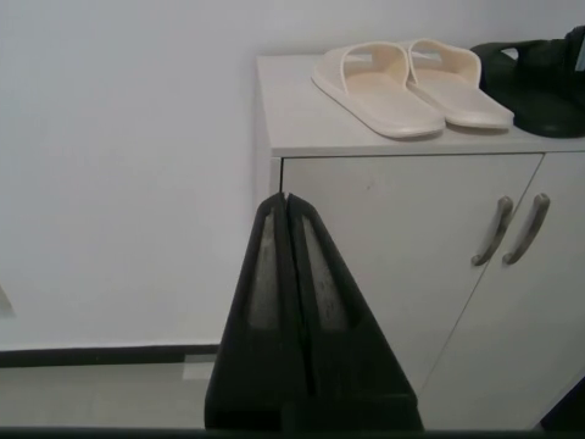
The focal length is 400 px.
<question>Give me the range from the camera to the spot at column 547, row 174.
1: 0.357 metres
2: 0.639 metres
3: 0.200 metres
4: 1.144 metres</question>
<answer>1</answer>
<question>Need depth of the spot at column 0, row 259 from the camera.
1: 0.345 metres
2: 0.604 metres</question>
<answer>2</answer>
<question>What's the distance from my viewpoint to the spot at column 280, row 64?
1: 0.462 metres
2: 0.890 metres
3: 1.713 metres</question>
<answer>1</answer>
